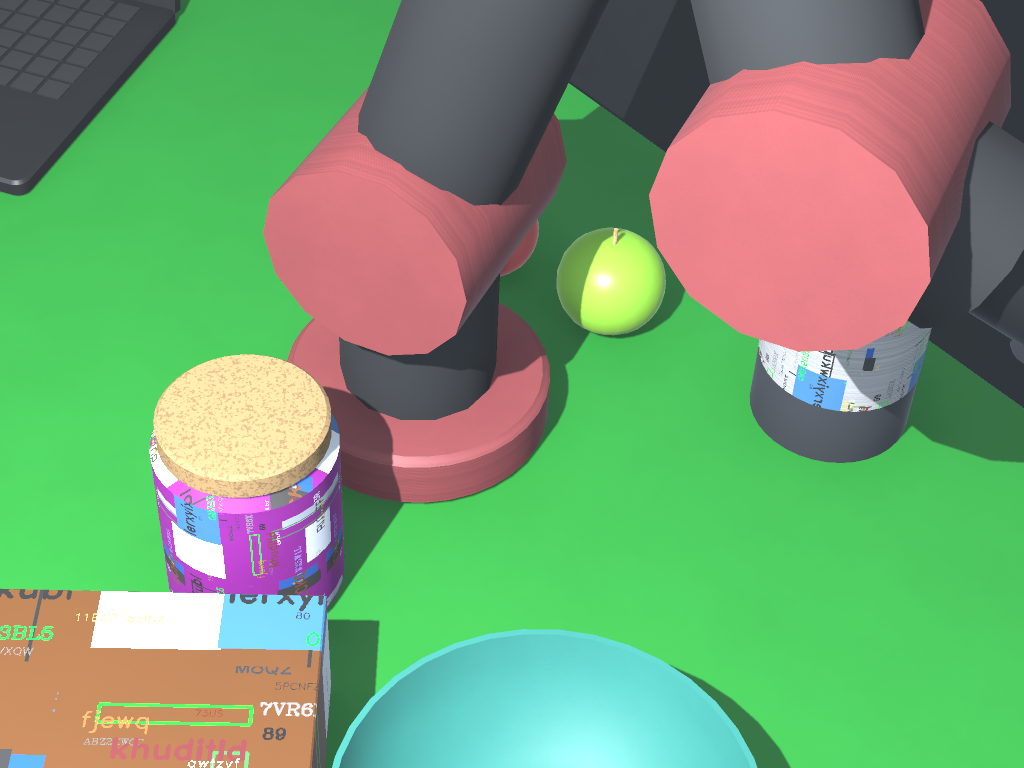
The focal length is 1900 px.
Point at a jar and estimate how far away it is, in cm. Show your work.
Position in the image: (249, 480)
Edge pixels: (241, 355), (250, 593)
Apparent size = sqrt((250 - 241)**2 + (593 - 355)**2) = 238 px
Actual size ~ 11.3 cm
Distance from the camera = focal length * actual size / apparent size = 1900 * 11.3 / 238 = 90.2 cm
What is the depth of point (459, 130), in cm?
84.9
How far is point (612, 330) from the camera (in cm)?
107.6
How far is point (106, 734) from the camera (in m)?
0.809
